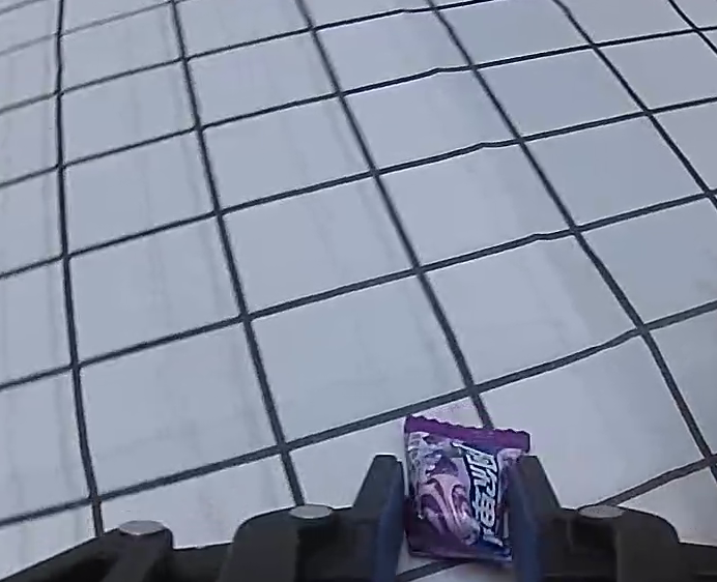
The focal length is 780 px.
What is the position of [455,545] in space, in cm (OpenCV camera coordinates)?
(1.9, 5.3, 15.5)

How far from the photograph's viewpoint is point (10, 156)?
0.244 meters

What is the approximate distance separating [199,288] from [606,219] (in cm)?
11.8

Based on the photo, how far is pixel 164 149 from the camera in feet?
0.791

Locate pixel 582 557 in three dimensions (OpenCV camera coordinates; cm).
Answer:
(3.0, 3.7, 10.0)

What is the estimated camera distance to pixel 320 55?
26.5 cm

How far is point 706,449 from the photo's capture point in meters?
0.174

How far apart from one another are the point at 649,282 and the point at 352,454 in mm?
94

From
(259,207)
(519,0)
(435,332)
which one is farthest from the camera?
(519,0)

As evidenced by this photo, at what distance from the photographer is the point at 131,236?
0.221 m

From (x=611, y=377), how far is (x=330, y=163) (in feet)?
0.347

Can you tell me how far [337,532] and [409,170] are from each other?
14.1 cm

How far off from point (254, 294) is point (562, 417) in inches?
3.40

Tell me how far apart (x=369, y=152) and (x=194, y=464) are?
0.360ft

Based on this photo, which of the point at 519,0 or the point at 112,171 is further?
the point at 519,0

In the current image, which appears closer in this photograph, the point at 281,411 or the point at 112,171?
the point at 281,411

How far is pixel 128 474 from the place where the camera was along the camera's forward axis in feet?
0.584

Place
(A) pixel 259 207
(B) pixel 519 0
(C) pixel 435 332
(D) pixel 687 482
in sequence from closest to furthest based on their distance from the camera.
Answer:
1. (D) pixel 687 482
2. (C) pixel 435 332
3. (A) pixel 259 207
4. (B) pixel 519 0

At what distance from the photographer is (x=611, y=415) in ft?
0.594

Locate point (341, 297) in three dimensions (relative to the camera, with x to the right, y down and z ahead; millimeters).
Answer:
(-5, 2, 205)

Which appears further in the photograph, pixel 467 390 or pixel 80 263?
pixel 80 263

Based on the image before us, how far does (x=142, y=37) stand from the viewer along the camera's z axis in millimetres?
278

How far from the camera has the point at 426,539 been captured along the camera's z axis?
156 millimetres
